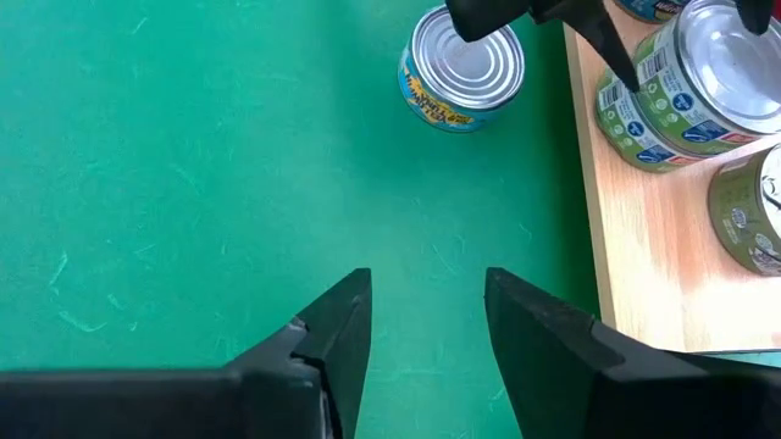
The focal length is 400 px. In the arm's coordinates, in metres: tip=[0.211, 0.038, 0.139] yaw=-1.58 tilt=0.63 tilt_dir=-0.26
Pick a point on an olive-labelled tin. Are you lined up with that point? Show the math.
Olive-labelled tin: pixel (746, 214)
Where the gripper would land, going straight down: (365, 304)
Offset right in the image ≈ 0.231 m
Offset up in the image ≈ 0.054 m
Image right, in the arm's axes = (cos(yaw), sin(yaw)) = (cos(-1.58), sin(-1.58)) = (-0.009, -1.000)
Image up, in the arm's axes = (-sin(yaw), cos(yaw)) = (1.000, -0.009)
Move = offset right × image right + offset up × image up = 0.231 × (-0.009, -1.000) + 0.054 × (1.000, -0.009) = (0.052, -0.231) m
New position = tip + move = (0.211, 0.038) + (0.052, -0.231) = (0.263, -0.193) m
Distance to move = √(0.052² + (-0.231)²) = 0.237 m
Lined up (within 0.02 m)? 0.237 ≥ 0.02, so no
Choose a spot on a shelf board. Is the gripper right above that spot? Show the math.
Shelf board: pixel (635, 244)
Where the gripper would land, going straight down: (365, 304)
Offset right in the image ≈ 0.166 m
Offset up in the image ≈ 0.037 m
Image right, in the arm's axes = (cos(yaw), sin(yaw)) = (cos(-1.58), sin(-1.58)) = (-0.009, -1.000)
Image up, in the arm's axes = (-sin(yaw), cos(yaw)) = (1.000, -0.009)
Move = offset right × image right + offset up × image up = 0.166 × (-0.009, -1.000) + 0.037 × (1.000, -0.009) = (0.036, -0.166) m
New position = tip + move = (0.211, 0.038) + (0.036, -0.166) = (0.247, -0.128) m
Distance to move = √(0.036² + (-0.166)²) = 0.170 m
Lined up (within 0.02 m)? 0.170 ≥ 0.02, so no
